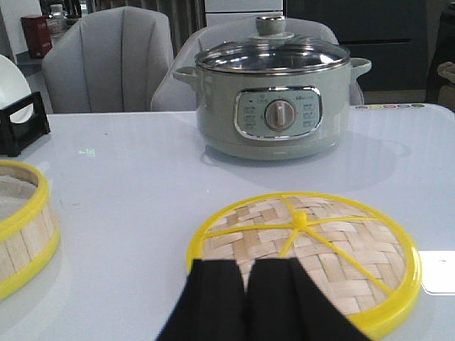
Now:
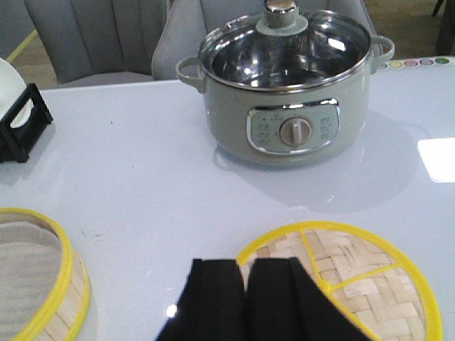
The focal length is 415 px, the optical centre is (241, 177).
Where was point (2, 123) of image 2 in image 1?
[3, 111]
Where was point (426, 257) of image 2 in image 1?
[407, 224]
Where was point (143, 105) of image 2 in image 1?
[139, 125]
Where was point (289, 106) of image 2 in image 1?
[274, 88]
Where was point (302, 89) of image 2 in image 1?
[286, 72]
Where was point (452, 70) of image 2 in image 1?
[428, 111]
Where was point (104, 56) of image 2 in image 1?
hidden
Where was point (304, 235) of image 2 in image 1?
[284, 198]
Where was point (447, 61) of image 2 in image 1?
[423, 105]
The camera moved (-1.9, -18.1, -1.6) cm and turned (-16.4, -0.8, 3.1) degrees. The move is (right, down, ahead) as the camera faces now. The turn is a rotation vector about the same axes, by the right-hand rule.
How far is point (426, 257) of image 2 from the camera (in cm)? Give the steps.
In image 1: (407, 224)
Lens distortion: small
Without the rotation = (407, 224) rotated by (16.4, 0.8, -3.1) degrees = (415, 95)
Shift in y = 95 − 257 = -162 px
Pixels from centre = 95 − 177 = -82 px
Depth = (focal length × move down − pixels from centre × move ahead) ÷ shift = (415 × (-18.1) − (-82) × (-1.6)) ÷ (-162) = (-7511.5 − 131.2) ÷ (-162) = -7642.7 ÷ (-162) = 47.2 cm
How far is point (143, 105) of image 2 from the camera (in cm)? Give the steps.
In image 1: (139, 125)
Lens distortion: small
Without the rotation = (139, 125) rotated by (16.4, 0.8, -3.1) degrees = (131, 3)
Shift in y = 3 − 105 = -102 px
Pixels from centre = 3 − 177 = -174 px
Depth = (focal length × move down − pixels from centre × move ahead) ÷ shift = (415 × (-18.1) − (-174) × (-1.6)) ÷ (-102) = (-7511.5 − 278.4) ÷ (-102) = -7789.9 ÷ (-102) = 76.4 cm
